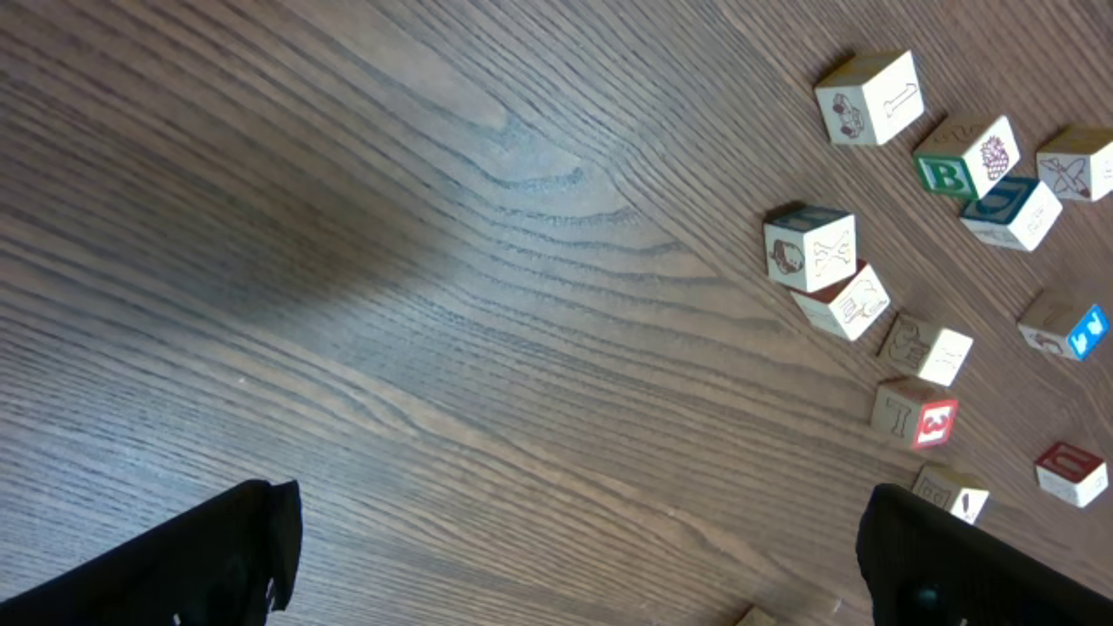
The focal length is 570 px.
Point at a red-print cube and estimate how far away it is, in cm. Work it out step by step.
Pixel: (1072, 475)
Opposite edges: (1061, 495), (1083, 450)
Size in pixels = sqrt((1083 - 1061)^2 + (495 - 450)^2) = 50 px
Physical size: about 3.9 cm
Depth = focal length * physical size / size in pixels = 570 * 3.9 / 50 = 44.5 cm
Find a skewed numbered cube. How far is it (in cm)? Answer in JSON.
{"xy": [872, 98], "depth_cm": 24.5}
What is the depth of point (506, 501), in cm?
28.2
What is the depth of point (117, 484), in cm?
21.6
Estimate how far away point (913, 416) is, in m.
0.331
